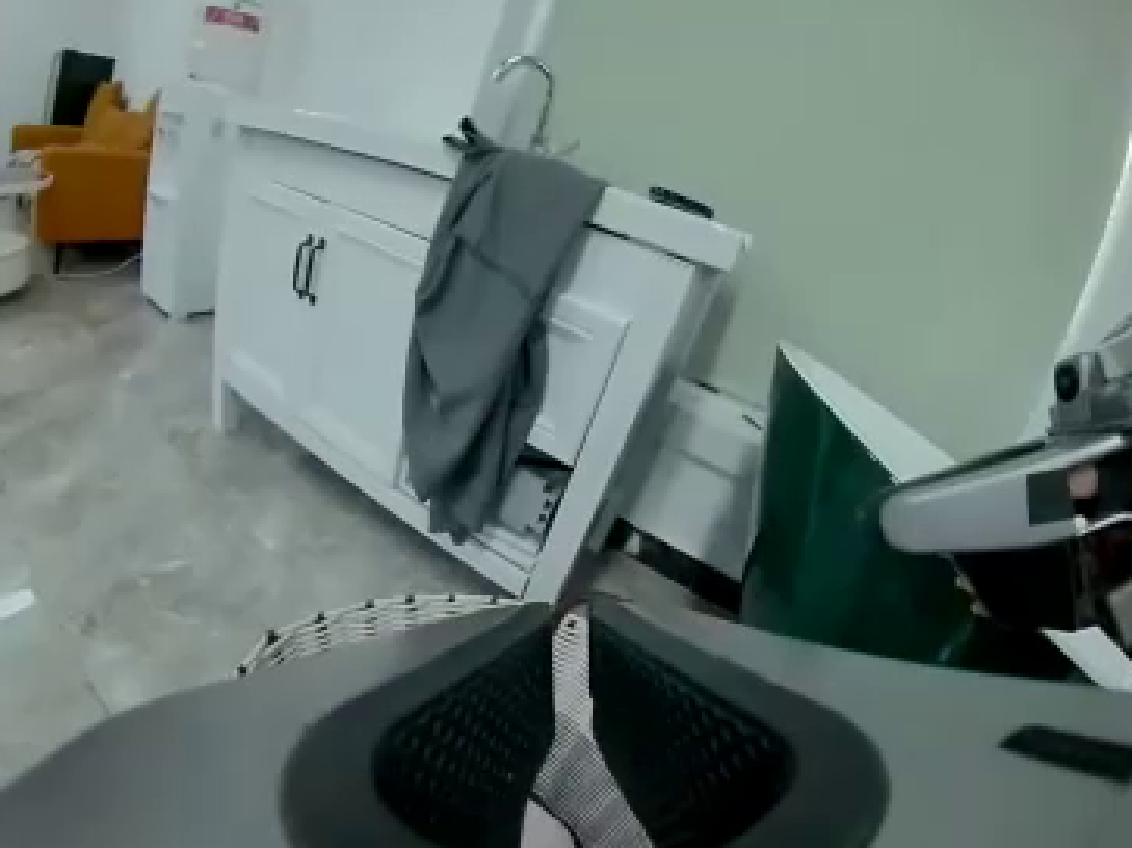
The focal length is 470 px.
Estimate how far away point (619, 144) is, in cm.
113.6
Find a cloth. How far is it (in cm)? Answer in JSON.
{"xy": [512, 216], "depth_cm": 55.7}
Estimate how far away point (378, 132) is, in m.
0.646
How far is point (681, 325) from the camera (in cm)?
62.0
